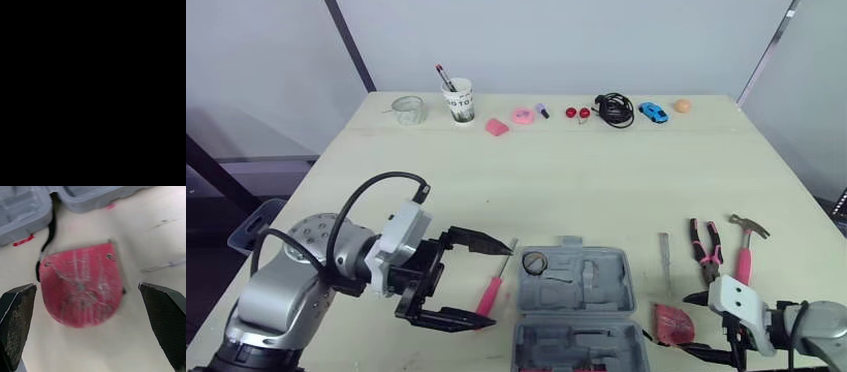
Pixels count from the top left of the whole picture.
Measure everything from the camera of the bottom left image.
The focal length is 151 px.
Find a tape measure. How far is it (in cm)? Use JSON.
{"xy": [81, 286], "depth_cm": 10.7}
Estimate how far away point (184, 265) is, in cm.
11.8
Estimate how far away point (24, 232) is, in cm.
12.3
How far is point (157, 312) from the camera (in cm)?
8.1
